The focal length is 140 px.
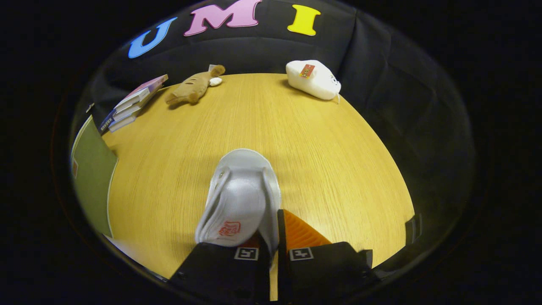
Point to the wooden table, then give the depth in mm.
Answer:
[296,140], 260 mm

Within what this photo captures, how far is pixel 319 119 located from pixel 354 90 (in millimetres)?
597

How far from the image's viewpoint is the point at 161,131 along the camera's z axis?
259 millimetres

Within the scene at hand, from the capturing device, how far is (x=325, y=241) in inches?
3.07

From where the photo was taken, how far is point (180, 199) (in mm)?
169

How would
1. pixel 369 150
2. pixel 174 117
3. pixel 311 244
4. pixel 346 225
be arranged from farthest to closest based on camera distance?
pixel 174 117 → pixel 369 150 → pixel 346 225 → pixel 311 244

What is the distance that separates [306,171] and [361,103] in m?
0.725

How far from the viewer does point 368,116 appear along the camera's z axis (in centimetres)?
62.9

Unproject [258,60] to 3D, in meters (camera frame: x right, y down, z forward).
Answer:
(-0.080, -0.536, 0.509)

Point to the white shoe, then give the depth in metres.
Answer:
[241,199], 0.157 metres

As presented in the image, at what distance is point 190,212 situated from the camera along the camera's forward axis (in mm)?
159

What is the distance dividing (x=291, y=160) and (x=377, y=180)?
0.580ft

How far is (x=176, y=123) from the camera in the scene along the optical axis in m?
0.278

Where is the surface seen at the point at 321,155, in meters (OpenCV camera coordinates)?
(0.083, -0.005, 0.240)

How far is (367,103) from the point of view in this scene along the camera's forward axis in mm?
594

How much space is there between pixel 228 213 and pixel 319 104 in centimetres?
38.0

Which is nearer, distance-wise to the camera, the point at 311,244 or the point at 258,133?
the point at 311,244

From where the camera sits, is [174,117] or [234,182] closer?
[234,182]

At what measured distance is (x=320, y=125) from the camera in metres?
0.297
